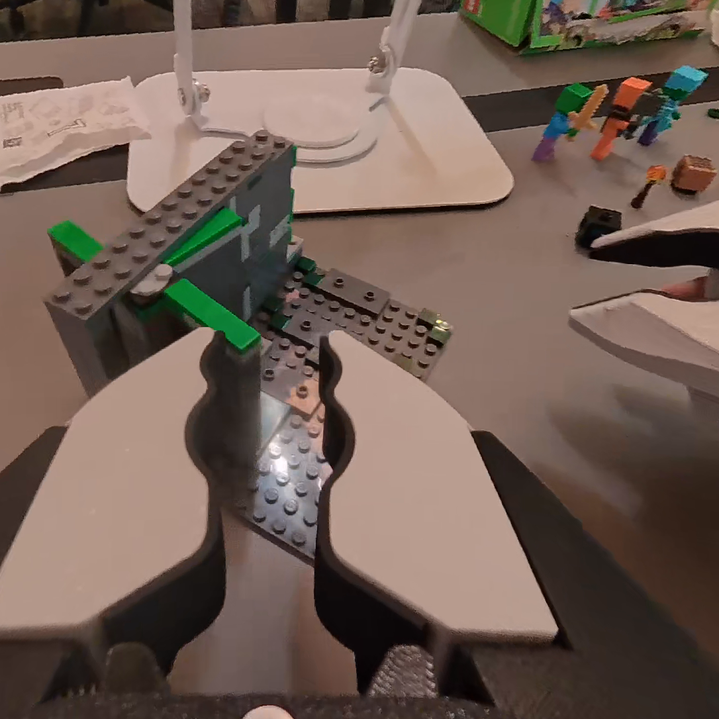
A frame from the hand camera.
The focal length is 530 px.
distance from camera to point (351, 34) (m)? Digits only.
0.459

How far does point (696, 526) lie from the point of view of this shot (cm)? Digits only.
21.7

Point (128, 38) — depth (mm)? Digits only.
407

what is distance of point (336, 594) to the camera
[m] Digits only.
0.071

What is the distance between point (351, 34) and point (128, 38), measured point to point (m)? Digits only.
0.183

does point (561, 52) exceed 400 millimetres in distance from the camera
yes

